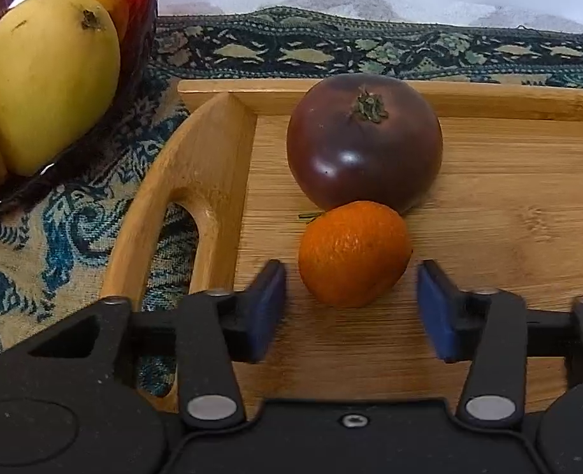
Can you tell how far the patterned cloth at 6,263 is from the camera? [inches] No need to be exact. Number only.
8

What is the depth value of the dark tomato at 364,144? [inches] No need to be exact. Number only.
7

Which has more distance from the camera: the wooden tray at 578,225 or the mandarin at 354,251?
wooden tray

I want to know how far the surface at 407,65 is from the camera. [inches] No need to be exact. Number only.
12

